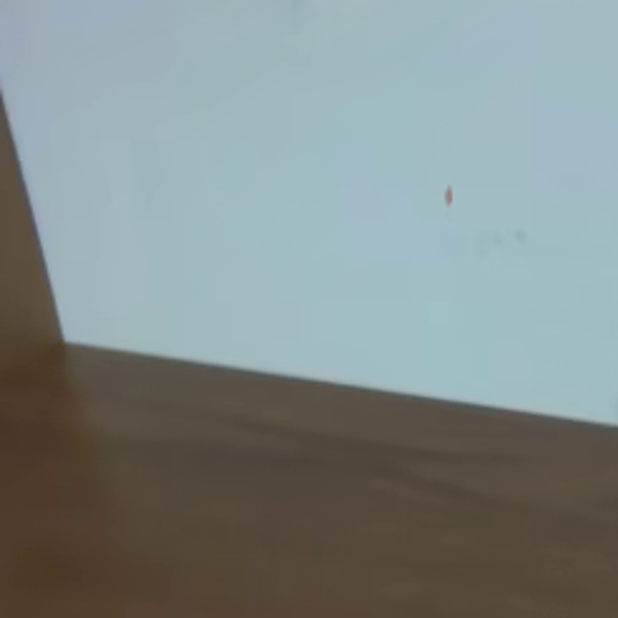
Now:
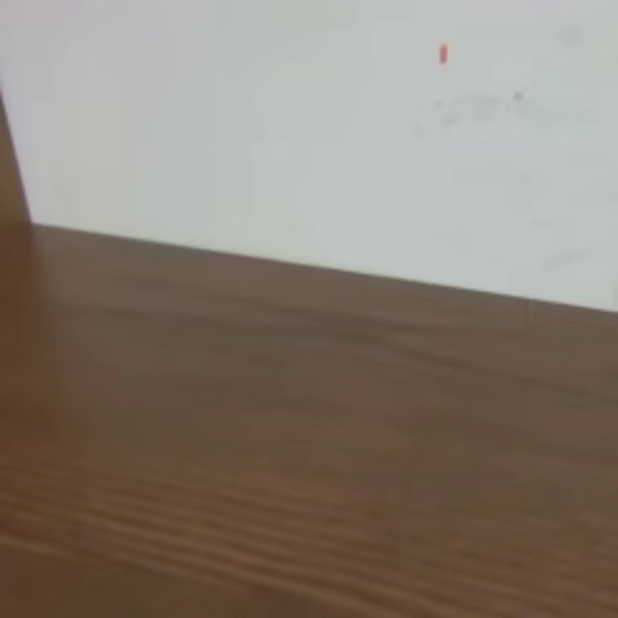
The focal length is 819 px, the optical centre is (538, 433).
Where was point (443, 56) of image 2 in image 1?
[448, 197]
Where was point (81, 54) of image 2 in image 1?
[109, 192]
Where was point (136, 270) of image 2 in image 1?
[163, 393]
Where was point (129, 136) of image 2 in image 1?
[154, 265]
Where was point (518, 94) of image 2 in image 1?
[520, 230]
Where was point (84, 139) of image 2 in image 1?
[112, 267]
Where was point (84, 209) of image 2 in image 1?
[112, 328]
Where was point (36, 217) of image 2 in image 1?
[68, 336]
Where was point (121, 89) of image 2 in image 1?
[147, 223]
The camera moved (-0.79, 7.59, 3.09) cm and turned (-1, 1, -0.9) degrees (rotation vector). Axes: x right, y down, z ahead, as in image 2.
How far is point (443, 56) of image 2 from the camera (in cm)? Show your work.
Same point in image 1: (448, 197)
Lens distortion: small
Without the rotation = (448, 197) rotated by (1, -1, 0.9) degrees = (437, 179)
Shift in y = 179 - 56 = 123 px
Pixels from centre = 179 - 433 = -254 px
Depth = (focal length * move down - pixels from centre * move ahead) / shift = (819 * 7.59 - (-254) * 3.09) / 123 = (6216.21 - (-784.86)) / 123 = 7001.07 / 123 = 56.9 cm
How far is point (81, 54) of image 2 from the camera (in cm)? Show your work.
Same point in image 1: (109, 192)
Lens distortion: too large to triangulate
Estimated depth ~ 60.8 cm
